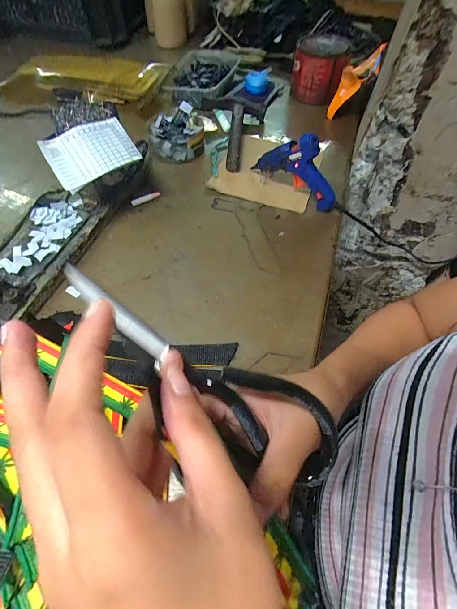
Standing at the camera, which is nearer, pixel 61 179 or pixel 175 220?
pixel 61 179

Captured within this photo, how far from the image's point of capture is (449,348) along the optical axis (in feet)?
0.741

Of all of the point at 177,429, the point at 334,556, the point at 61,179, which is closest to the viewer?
the point at 177,429

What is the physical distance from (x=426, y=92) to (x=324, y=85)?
1.302 feet

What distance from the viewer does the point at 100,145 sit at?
39.3 centimetres

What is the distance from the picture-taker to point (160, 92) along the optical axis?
656 mm

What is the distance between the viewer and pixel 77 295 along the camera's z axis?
396 millimetres

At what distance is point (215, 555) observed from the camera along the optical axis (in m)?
0.098

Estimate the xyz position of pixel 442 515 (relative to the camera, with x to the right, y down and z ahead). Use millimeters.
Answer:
(115, 113, 169)

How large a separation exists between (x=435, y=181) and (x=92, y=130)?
0.457 m

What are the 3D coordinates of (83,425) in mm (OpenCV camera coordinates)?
(-42, 35, 90)

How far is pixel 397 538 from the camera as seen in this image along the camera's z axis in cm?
18.1

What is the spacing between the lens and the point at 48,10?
0.765 meters

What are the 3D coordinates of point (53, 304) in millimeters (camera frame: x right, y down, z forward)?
(-213, 0, 385)

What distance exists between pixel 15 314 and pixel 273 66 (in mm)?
790

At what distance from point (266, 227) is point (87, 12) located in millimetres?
797

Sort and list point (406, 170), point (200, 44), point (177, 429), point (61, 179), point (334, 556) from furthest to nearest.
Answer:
point (200, 44) > point (406, 170) > point (61, 179) > point (334, 556) > point (177, 429)

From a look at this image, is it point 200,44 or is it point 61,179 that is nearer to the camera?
point 61,179

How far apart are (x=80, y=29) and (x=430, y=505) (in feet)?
3.725

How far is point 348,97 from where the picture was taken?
56.6 cm

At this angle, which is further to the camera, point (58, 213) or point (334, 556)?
point (58, 213)

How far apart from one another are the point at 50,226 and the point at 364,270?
1.779ft

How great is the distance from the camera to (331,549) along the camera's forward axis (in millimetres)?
281
